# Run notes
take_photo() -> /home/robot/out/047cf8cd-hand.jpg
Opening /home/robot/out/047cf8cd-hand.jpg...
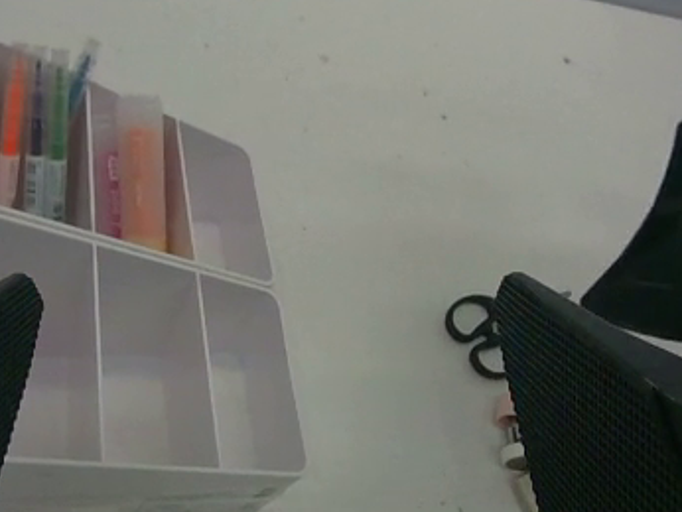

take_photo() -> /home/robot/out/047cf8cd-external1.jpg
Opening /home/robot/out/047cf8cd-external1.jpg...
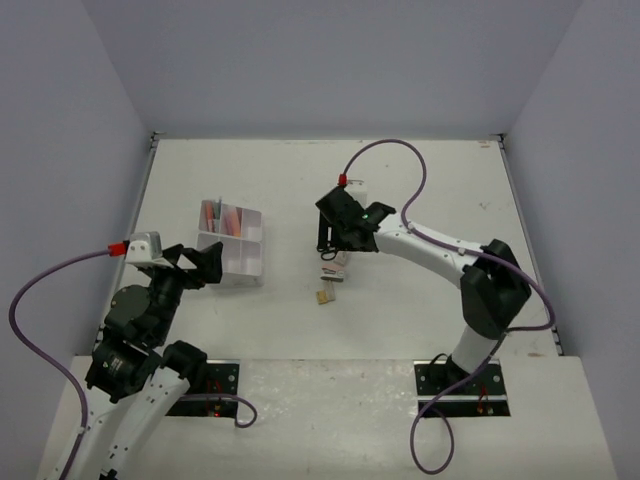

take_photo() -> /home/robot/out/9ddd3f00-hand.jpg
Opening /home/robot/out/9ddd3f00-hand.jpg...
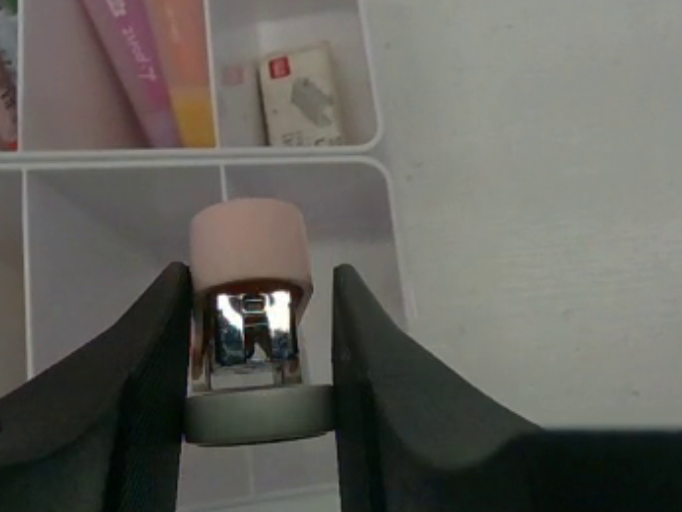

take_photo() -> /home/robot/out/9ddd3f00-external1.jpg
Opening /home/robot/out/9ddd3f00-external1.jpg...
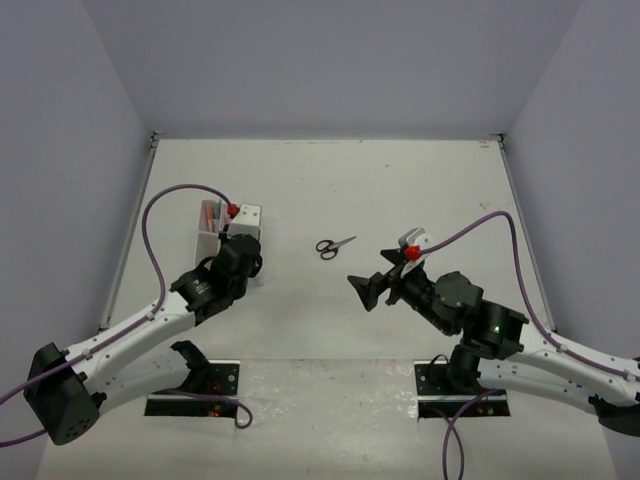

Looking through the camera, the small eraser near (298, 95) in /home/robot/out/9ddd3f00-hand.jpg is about 295 mm away.
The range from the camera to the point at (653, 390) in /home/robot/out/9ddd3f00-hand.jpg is 285 mm.
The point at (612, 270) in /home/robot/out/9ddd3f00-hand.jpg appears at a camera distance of 294 mm.
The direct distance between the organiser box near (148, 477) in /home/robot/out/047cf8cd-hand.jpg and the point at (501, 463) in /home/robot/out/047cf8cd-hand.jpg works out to 244 mm.
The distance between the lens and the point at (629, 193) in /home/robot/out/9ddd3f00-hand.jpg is 297 mm.
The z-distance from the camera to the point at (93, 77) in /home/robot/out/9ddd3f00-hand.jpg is 249 mm.
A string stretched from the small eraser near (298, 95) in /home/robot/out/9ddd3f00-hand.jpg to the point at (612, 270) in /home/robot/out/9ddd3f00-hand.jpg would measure 136 mm.
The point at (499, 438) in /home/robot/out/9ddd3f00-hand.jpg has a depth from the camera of 76 mm.
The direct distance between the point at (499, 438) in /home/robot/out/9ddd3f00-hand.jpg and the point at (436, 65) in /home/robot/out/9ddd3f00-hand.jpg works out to 259 mm.
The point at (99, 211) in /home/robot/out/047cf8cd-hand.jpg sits 381 mm from the camera.
